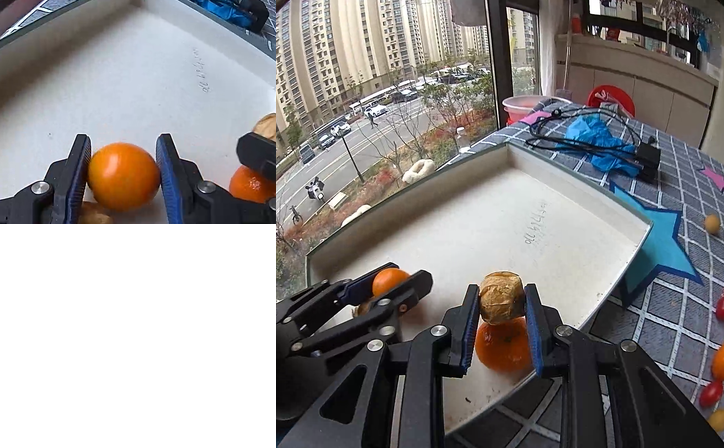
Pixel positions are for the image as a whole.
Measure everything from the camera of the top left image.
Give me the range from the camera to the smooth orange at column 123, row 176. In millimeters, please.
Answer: 95 mm
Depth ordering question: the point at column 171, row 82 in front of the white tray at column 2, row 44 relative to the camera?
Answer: no
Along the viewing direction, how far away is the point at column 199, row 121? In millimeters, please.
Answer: 177 mm
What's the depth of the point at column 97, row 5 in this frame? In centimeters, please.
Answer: 19.6 cm
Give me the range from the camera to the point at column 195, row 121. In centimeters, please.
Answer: 17.7 cm
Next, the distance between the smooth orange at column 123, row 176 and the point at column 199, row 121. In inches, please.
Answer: 3.9 in
